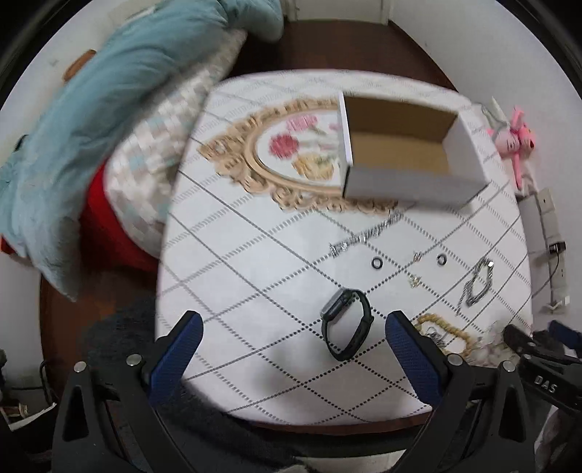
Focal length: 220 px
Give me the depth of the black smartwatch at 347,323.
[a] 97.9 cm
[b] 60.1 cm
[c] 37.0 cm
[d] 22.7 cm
d
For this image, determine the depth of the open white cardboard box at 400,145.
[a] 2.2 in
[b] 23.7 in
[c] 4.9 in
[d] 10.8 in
d
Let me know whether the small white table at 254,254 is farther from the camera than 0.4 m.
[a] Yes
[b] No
b
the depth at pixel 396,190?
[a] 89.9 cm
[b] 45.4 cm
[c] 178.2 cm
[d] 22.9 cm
d
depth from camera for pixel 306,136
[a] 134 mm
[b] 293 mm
b
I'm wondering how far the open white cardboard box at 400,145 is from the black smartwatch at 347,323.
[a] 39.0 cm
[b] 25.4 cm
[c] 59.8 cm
b
